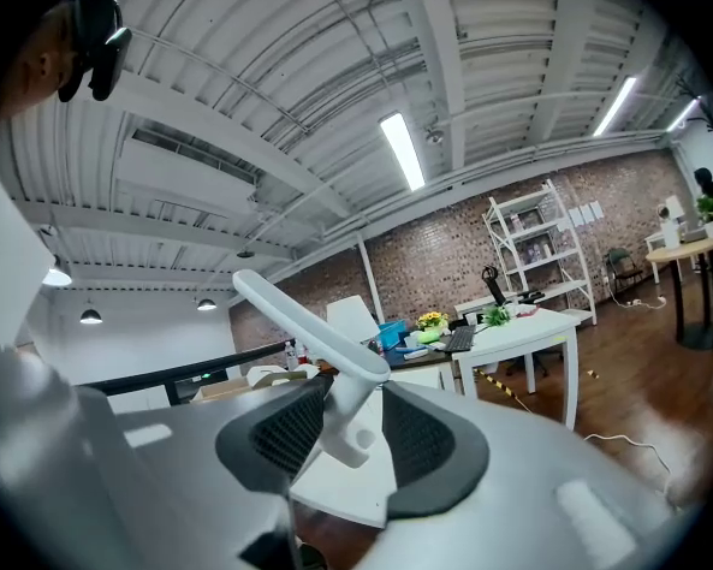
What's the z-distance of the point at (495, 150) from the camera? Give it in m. Approximately 2.30 m.
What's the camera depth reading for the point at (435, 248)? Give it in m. That's 2.93 m.
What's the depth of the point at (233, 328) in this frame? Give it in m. 5.51 m.
